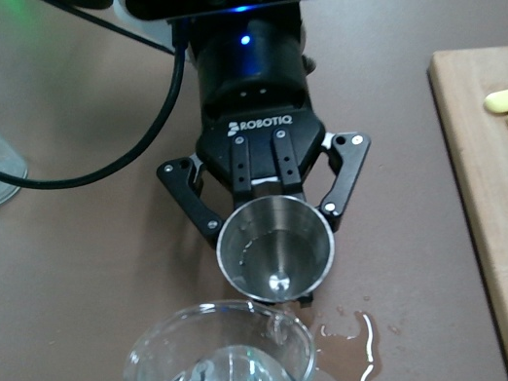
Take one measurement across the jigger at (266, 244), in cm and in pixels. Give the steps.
True size: about 5.3 cm
Edges: (224, 223), (326, 274)
Size in the image = sqrt((326 - 224)^2 + (274 - 223)^2) = 114 px
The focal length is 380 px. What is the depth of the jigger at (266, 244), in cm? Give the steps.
Depth = focal length * true size / size in the image = 380 * 5.3 / 114 = 17.7 cm
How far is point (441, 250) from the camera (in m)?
0.292
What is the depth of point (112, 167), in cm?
25.7
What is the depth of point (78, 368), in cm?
27.8
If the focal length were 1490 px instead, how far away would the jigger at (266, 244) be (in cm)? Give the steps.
Depth = focal length * true size / size in the image = 1490 * 5.3 / 114 = 69.3 cm
